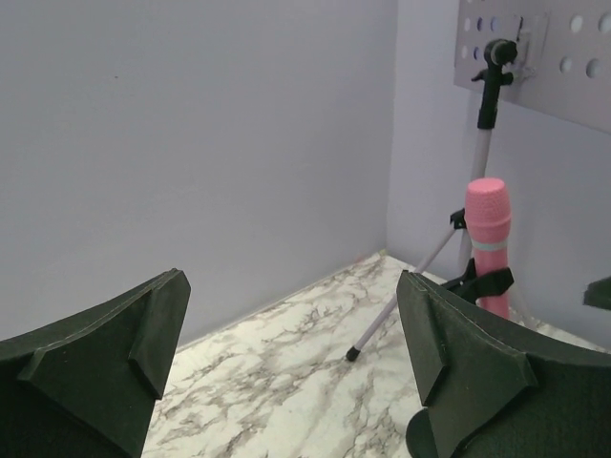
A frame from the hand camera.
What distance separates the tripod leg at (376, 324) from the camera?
26.2 in
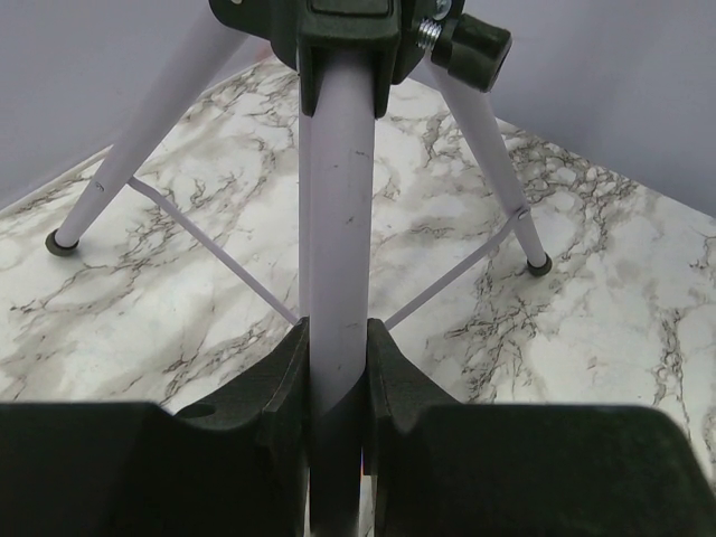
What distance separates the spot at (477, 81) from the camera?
3.8 in
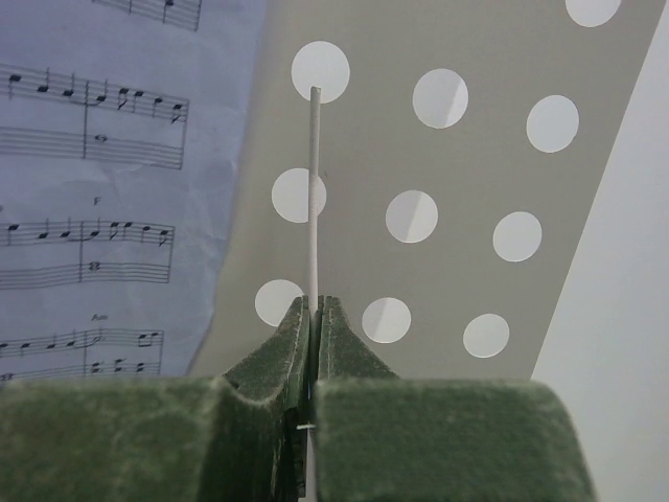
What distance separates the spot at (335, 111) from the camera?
5.7 in
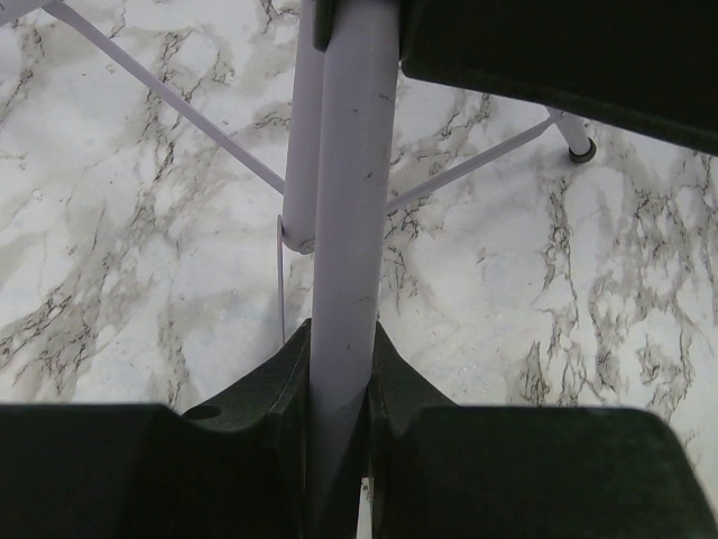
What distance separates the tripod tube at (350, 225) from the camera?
3.1 in
